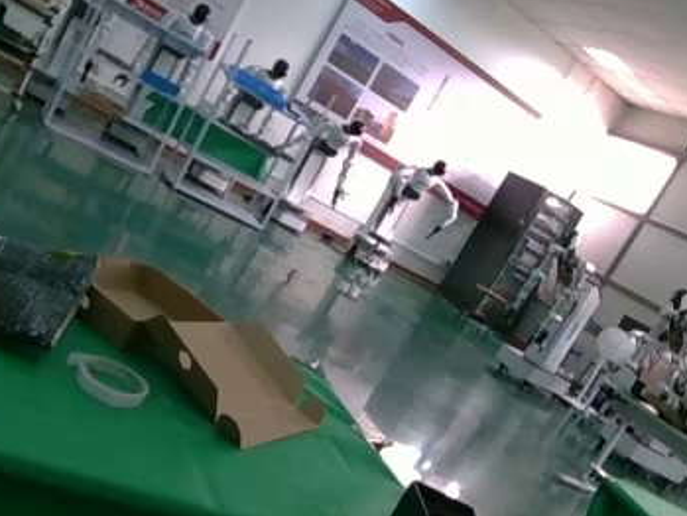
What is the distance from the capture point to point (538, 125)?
31.513 ft

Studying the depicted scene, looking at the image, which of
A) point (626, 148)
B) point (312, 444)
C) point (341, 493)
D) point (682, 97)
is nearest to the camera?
point (341, 493)

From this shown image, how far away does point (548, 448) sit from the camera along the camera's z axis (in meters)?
5.678

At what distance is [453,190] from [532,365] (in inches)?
107.02

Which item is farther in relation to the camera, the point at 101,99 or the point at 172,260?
the point at 101,99

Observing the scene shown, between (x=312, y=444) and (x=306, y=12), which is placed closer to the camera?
(x=312, y=444)

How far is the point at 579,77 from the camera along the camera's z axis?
9.627 meters

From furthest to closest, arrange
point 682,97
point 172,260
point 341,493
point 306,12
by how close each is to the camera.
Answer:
point 682,97
point 306,12
point 172,260
point 341,493

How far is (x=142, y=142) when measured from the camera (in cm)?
722.6

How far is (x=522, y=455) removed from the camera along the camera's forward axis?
5127mm

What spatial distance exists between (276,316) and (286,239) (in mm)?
2718

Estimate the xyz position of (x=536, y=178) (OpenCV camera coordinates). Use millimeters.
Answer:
(2374, -969, 9586)

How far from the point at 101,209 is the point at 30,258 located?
4.183 m

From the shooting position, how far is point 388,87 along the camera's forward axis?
28.678ft

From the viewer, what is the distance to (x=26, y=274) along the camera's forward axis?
40.02 inches

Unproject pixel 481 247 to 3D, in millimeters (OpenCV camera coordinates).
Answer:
(1602, -116, 9016)

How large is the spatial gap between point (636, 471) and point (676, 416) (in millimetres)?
2454

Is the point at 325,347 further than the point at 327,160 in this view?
No

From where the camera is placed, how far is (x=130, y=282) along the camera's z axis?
1259 mm

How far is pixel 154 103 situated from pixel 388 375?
11.340 ft

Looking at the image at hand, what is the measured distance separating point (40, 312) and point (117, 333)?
0.440 feet

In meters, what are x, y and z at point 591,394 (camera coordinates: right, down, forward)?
(2.415, 1.334, 7.430)

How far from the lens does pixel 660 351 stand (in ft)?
19.921
